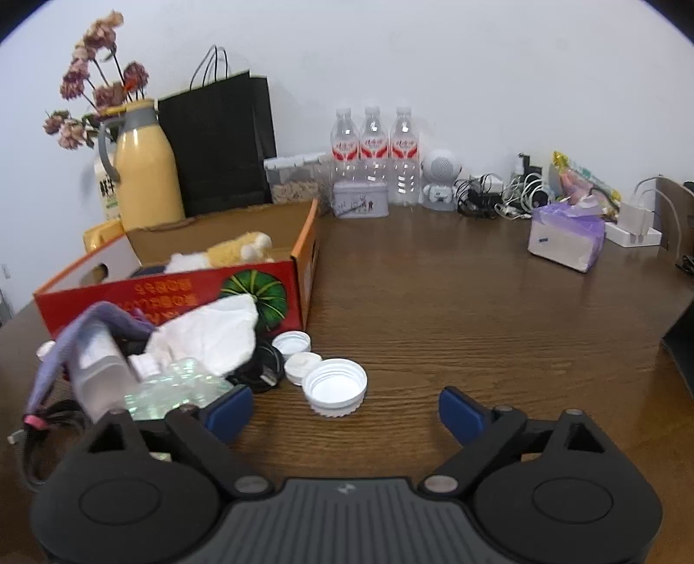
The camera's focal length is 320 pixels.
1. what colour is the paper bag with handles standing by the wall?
it's black
2. How distant is the red cardboard box at (x=174, y=298) from the brown wooden table at (x=455, y=303)? A rough figure will do.
The distance is about 10 in.
3. I want the one farther from the camera, the red cardboard box at (x=174, y=298) or the brown wooden table at (x=455, y=303).
The brown wooden table is further.
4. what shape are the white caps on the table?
round, like short discs
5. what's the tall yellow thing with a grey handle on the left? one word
jug
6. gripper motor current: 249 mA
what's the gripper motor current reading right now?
the gripper motor current is 249 mA.
7. How far away does point (x=317, y=173) sit from the point where this was shot? A rough figure will do.
Its depth is about 23 in.
